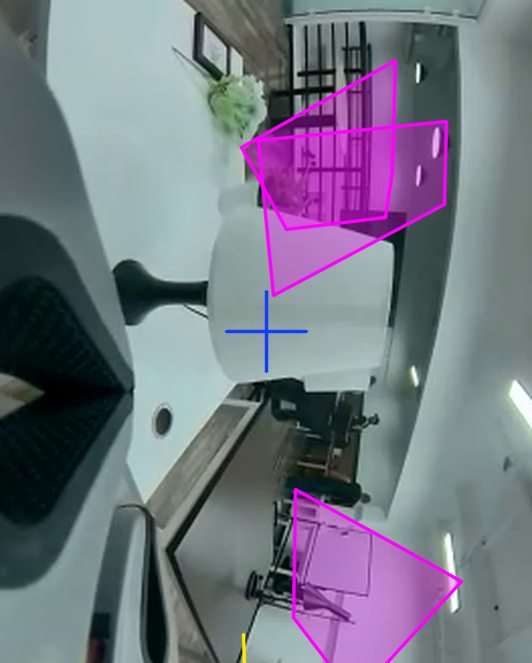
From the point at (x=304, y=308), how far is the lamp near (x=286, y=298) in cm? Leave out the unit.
1.9
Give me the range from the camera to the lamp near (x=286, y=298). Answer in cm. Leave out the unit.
28.1
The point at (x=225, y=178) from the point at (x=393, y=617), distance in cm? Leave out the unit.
565.8
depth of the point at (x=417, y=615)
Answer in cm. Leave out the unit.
313.3
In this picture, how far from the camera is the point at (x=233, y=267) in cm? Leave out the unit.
28.6
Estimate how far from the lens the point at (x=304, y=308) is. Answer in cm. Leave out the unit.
28.0
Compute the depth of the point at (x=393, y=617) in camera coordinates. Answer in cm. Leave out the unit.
318.5
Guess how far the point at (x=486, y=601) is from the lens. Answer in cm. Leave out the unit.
234.9
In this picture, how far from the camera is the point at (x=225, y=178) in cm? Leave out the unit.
70.7
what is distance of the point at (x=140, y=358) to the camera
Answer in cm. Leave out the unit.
47.5
